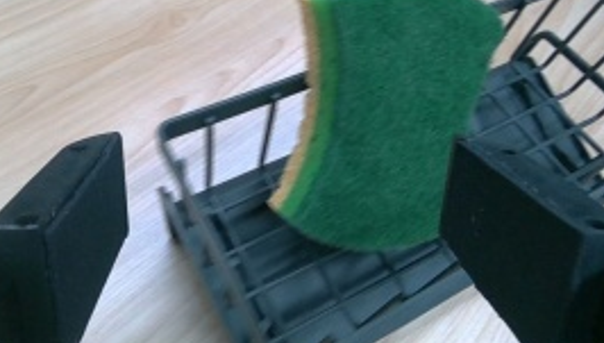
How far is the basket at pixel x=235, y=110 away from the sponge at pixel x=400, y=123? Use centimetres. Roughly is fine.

6 centimetres

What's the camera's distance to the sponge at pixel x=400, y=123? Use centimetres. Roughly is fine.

18 centimetres

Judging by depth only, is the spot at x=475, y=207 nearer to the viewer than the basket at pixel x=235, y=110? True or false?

true

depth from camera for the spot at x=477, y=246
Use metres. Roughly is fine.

0.09 metres

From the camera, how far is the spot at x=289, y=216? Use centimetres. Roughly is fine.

18 centimetres

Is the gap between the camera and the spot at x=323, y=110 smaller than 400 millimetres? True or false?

true

